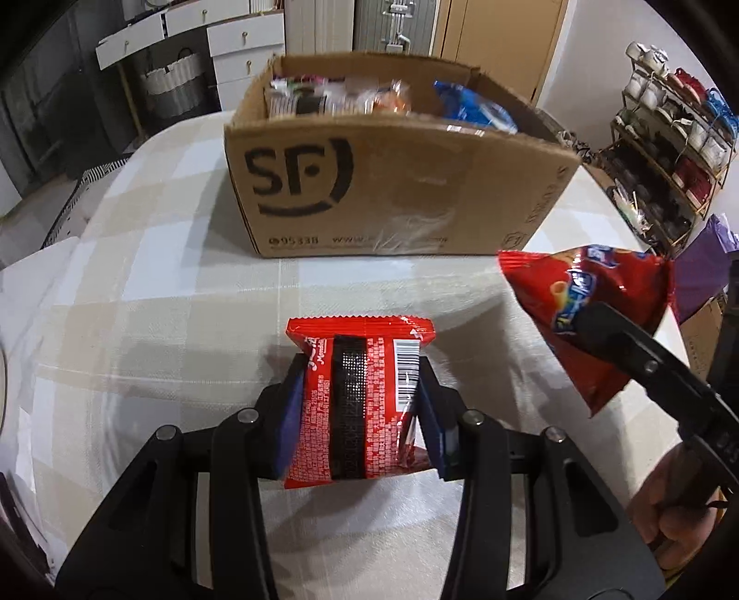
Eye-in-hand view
Estimate the camera's range to the surface at (193, 202). In centimetres, please. Roughly is fine.
The camera is 26 cm from the surface at (193, 202).
Estimate the camera's range to the surface at (397, 279). In centimetres, please. Roughly is fine.
Maybe 21 cm.
Camera-to-surface at (371, 192) range? In centimetres, please. Roughly is fine.
Looks like 16 cm.
Depth comparison between the surface at (289, 516) and the surface at (324, 417): which is farther?
That would be the surface at (289, 516).
